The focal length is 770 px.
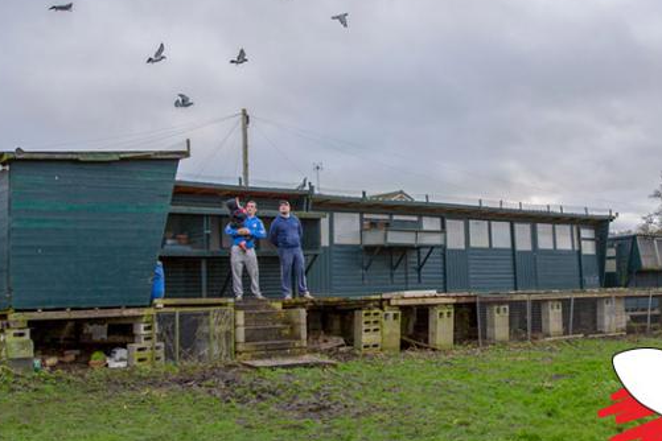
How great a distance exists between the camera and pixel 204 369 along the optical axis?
1030 cm

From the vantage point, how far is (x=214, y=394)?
8.76 m

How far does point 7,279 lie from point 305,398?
14.1 feet

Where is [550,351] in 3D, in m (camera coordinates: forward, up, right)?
(13.59, -2.30, 3.83)

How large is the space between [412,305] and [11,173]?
24.2ft

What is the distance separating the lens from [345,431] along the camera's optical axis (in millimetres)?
7092

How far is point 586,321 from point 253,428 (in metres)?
12.2

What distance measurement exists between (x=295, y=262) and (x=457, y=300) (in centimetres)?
388

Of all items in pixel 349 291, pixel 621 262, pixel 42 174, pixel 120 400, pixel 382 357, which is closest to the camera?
pixel 120 400

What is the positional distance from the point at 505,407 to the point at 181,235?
23.3ft

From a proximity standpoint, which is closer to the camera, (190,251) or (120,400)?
(120,400)

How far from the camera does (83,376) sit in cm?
965

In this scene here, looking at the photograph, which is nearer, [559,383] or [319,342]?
[559,383]

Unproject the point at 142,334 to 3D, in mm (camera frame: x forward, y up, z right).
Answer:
(10568, -1571, -2598)

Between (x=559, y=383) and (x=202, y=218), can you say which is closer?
(x=559, y=383)

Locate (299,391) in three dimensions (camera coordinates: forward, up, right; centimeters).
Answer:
(895, -198, -37)

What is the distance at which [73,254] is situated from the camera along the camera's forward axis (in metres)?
10.2

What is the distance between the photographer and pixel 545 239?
21116 millimetres

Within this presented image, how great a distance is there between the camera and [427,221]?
18.2 m

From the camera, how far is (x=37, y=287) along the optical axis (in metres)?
10.00

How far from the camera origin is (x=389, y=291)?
56.9 ft

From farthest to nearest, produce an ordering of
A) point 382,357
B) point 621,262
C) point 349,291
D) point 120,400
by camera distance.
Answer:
1. point 621,262
2. point 349,291
3. point 382,357
4. point 120,400

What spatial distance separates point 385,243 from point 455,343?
2.72m
